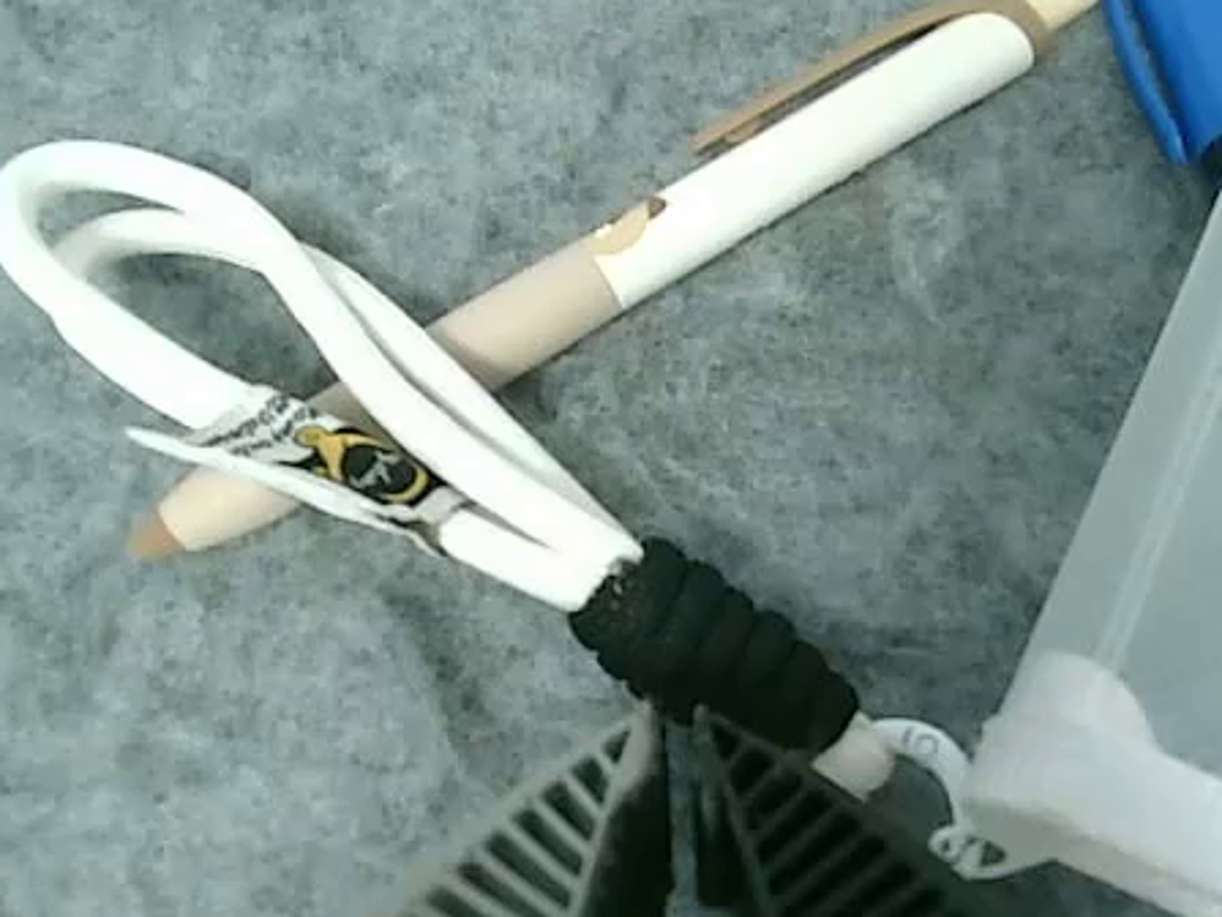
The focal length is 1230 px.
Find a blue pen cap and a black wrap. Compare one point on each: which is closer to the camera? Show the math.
Blue pen cap: at (1185, 39), depth ≈ 18.7 cm
Black wrap: at (721, 650), depth ≈ 15.0 cm
Compare the depths: 15.0 < 18.7
Answer: black wrap
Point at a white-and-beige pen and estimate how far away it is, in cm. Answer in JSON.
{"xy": [664, 206], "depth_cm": 18.7}
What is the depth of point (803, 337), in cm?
19.0
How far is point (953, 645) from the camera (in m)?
0.176
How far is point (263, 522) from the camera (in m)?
0.181
